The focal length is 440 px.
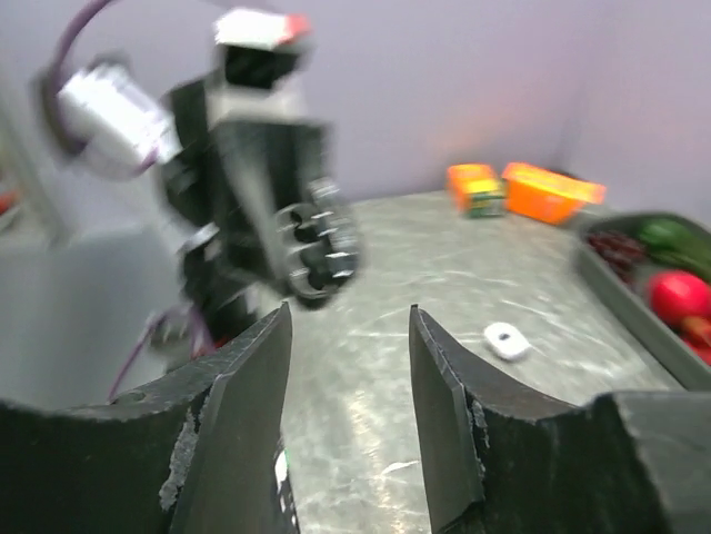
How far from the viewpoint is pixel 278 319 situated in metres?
0.13

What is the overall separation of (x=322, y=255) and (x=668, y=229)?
0.73 m

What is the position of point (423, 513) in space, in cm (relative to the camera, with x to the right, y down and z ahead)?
(6.2, 25.7, 44.8)

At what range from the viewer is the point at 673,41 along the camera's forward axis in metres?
0.73

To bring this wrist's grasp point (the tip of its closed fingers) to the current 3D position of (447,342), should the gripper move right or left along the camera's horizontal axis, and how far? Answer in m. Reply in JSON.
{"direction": "right", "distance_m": 0.027}

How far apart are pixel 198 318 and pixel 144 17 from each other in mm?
429

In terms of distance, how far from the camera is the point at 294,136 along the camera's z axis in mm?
295

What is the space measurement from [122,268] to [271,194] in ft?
1.67

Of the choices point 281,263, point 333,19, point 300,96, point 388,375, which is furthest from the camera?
point 300,96

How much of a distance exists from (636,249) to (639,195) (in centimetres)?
21.6

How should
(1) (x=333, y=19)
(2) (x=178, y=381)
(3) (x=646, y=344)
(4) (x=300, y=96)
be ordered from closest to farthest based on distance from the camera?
(2) (x=178, y=381) < (3) (x=646, y=344) < (1) (x=333, y=19) < (4) (x=300, y=96)

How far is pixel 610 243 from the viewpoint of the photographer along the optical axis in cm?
72.1

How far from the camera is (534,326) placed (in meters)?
0.64

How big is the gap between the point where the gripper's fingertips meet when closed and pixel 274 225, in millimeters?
121

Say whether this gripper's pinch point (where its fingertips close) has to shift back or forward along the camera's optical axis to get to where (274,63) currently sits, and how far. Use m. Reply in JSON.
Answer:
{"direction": "forward", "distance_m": 0.127}

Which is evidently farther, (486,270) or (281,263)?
(486,270)

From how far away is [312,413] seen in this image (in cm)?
52.6

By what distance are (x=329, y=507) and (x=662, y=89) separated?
86.2 cm

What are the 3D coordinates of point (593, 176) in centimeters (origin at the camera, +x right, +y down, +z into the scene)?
(50.6, -19.4, 95.4)

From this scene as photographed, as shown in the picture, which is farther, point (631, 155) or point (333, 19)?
point (631, 155)

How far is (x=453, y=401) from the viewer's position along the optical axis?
75 mm

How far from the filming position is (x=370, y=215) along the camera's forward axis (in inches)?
32.72

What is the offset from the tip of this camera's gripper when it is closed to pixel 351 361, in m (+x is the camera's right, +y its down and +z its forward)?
(-0.011, 0.110, 0.434)

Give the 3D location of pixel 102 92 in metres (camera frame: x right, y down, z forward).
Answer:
(-0.279, -0.183, 0.462)

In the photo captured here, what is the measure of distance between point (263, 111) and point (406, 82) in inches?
21.76

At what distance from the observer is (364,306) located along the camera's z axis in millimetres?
658

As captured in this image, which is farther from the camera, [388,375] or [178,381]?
[388,375]
